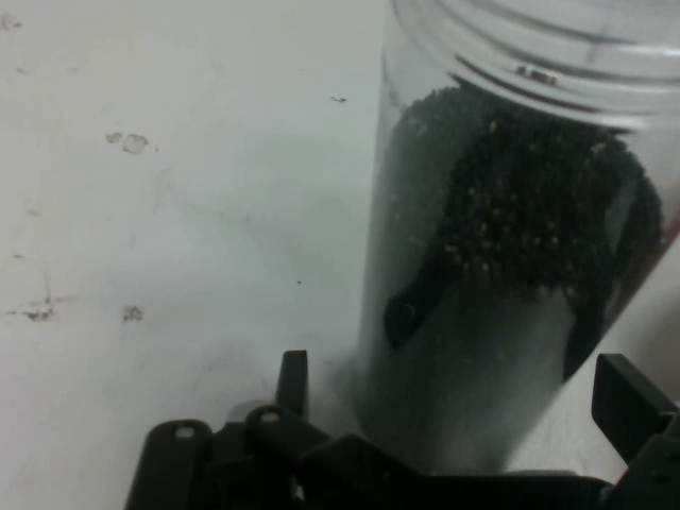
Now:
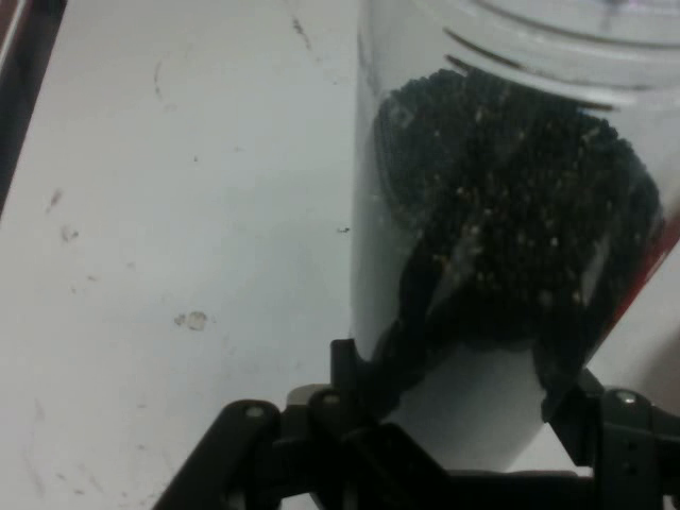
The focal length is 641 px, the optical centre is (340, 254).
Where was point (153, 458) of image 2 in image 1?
[29, 274]
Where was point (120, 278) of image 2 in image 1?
[55, 79]
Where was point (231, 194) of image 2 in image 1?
[216, 33]
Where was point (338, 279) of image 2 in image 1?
[319, 145]
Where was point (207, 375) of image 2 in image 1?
[129, 202]
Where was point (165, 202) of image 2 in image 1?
[136, 20]
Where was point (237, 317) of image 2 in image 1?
[186, 152]
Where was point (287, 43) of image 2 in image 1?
out of view
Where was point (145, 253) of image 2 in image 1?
[94, 62]
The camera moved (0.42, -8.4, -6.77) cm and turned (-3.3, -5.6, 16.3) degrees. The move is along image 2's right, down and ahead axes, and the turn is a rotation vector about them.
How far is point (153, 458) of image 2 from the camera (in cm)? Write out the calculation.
Same point in image 1: (29, 274)
Lens distortion: small
Without the rotation = (29, 274) rotated by (3.3, 5.6, -16.3) degrees = (115, 312)
Disparity in y = 312 - 458 = -146 px
Pixels from centre = 312 - 254 = 58 px
Depth = (focal length * move down - pixels from centre * move ahead) / disparity = (641 * (-8.4) - 58 * (-6.77)) / (-146) = (-5384.4 - (-392.66)) / (-146) = -4991.74 / (-146) = 34.2 cm
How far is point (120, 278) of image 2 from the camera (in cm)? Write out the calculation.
Same point in image 1: (55, 79)
Lens distortion: small
Without the rotation = (55, 79) rotated by (3.3, 5.6, -16.3) degrees = (82, 124)
Disparity in y = 124 - 278 = -154 px
Pixels from centre = 124 - 254 = -130 px
Depth = (focal length * move down - pixels from centre * move ahead) / disparity = (641 * (-8.4) - (-130) * (-6.77)) / (-154) = (-5384.4 - 880.1) / (-154) = -6264.5 / (-154) = 40.7 cm
